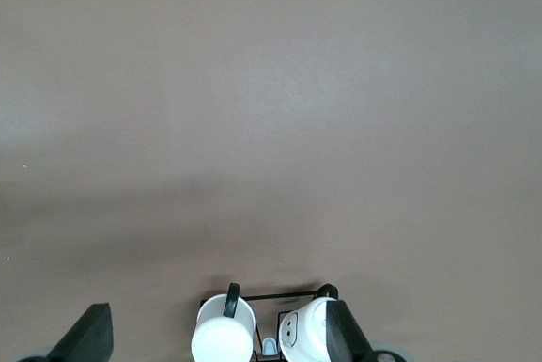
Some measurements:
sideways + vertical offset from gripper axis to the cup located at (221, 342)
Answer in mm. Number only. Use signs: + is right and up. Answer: [-18, -213]
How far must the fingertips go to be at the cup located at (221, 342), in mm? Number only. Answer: 385
